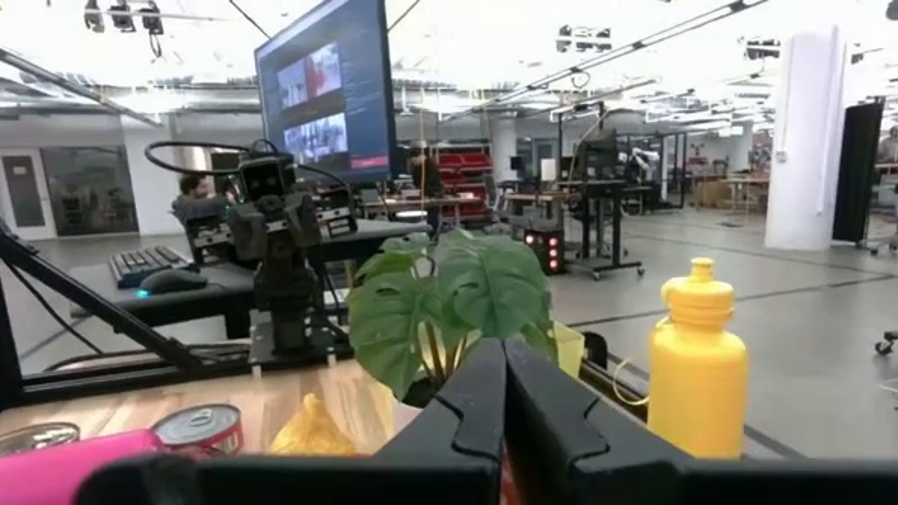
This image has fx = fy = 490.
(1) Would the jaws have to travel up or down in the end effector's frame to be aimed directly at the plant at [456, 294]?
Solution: The gripper should go down.
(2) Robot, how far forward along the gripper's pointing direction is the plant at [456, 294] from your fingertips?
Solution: Around 223 millimetres to go.
